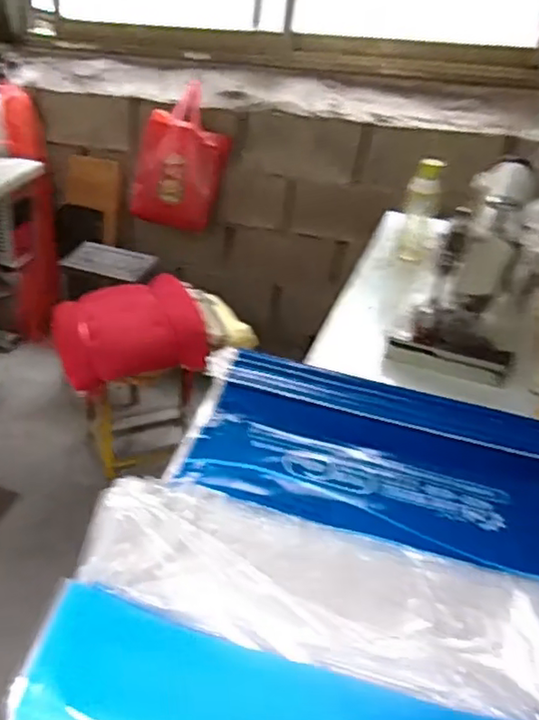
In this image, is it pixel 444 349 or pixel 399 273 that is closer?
pixel 444 349

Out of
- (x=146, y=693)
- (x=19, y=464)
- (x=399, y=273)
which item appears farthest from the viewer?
(x=19, y=464)

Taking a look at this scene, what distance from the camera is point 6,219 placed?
232.2 centimetres

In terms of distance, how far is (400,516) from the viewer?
1.01m

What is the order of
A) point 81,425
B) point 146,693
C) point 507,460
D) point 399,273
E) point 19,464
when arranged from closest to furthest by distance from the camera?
point 146,693
point 507,460
point 399,273
point 19,464
point 81,425

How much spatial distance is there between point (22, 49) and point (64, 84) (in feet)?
0.90

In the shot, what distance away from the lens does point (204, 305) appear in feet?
6.43

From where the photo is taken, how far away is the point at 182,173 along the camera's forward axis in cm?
226.1

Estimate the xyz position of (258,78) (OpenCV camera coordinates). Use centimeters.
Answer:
(-7.9, -99.2, 237.9)

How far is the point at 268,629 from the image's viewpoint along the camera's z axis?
0.74 meters

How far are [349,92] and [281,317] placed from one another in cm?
85.6

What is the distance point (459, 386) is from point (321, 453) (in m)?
0.50

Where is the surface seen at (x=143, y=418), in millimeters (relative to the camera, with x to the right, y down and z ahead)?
(-486, 229, 2245)

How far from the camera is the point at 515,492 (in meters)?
1.08

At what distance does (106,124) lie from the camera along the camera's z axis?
237.5cm

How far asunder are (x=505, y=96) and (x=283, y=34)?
30.13 inches

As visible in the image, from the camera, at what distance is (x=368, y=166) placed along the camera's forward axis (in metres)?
2.28

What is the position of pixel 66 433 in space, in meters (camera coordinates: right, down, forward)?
(-0.780, 0.288, 2.211)

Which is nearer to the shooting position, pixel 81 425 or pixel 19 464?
pixel 19 464

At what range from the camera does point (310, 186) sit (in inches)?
93.69

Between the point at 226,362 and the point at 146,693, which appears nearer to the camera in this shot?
the point at 146,693

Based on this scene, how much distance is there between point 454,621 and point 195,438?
479 millimetres

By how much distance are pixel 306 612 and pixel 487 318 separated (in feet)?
2.77
